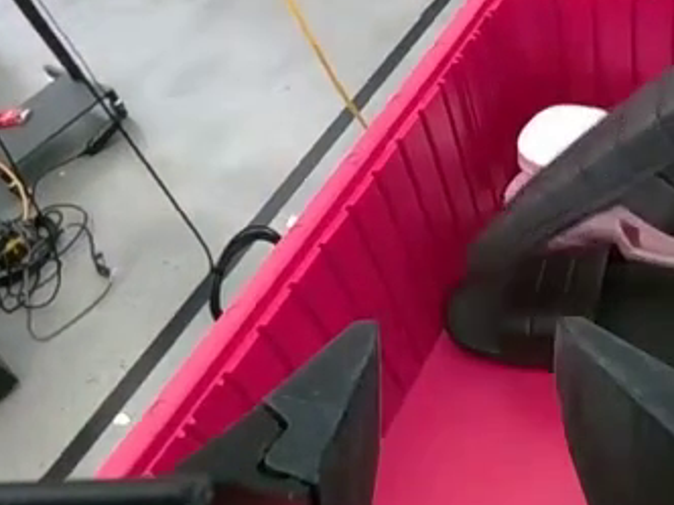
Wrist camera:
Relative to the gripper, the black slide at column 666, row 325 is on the right.
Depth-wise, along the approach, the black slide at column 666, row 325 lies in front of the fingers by 327mm.
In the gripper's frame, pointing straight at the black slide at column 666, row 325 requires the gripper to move down.
